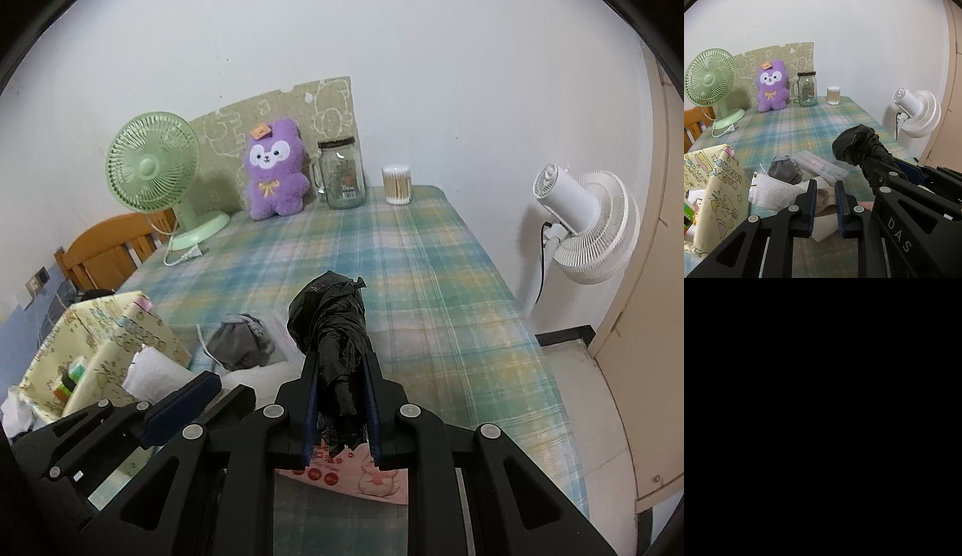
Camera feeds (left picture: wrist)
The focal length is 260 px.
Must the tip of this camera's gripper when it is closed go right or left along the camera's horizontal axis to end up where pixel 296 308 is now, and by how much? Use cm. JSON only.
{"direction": "left", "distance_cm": 2.4}

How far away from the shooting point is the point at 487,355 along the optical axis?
0.200 metres

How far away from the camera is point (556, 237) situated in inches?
17.14

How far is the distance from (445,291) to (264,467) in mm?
261

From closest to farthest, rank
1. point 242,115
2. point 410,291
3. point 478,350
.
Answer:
1. point 478,350
2. point 410,291
3. point 242,115

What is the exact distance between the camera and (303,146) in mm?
502

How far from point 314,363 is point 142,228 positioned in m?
0.860

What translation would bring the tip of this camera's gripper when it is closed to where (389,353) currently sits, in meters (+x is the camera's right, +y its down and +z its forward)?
(0.043, 0.015, 0.095)

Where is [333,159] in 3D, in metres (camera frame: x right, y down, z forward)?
(-0.013, -0.253, 0.450)

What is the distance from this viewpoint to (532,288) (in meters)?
0.574

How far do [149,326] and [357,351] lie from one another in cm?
20.0

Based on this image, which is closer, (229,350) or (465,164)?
(229,350)

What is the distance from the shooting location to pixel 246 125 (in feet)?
1.645

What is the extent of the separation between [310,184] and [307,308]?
0.480 metres

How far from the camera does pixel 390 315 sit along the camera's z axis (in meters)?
0.261

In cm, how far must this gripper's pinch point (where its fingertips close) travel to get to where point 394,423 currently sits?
5.6

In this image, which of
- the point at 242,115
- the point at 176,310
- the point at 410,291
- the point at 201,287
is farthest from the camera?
the point at 242,115

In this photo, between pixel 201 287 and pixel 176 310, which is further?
pixel 201 287

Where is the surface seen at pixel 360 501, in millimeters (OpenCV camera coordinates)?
(13, 135, 132)

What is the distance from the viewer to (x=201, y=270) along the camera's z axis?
16.28 inches

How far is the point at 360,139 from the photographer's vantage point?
1.695 feet

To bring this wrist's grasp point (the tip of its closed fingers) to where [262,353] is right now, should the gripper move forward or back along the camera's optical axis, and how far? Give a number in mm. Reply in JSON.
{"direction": "forward", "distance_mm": 102}

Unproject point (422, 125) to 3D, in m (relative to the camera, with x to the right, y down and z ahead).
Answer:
(0.184, -0.377, 0.480)

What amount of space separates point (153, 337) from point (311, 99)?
0.551 m

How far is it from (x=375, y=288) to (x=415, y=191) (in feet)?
1.142

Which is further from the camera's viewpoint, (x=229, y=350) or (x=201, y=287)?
(x=201, y=287)

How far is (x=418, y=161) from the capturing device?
53.6 centimetres
